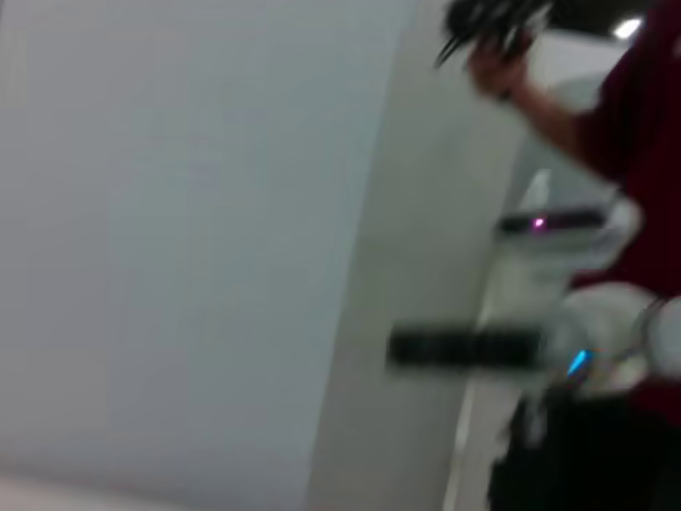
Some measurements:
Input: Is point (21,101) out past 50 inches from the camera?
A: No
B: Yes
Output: A
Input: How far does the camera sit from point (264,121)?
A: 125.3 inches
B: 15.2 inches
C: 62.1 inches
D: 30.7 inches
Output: D
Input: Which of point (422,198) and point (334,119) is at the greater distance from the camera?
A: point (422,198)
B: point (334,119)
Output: A
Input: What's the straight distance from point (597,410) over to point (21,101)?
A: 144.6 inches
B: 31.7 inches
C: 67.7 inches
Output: B
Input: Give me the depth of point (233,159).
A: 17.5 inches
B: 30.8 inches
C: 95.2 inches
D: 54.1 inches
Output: B
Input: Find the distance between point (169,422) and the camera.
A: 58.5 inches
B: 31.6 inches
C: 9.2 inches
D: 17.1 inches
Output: B
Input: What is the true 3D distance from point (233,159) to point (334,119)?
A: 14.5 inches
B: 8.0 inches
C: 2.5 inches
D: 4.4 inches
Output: D
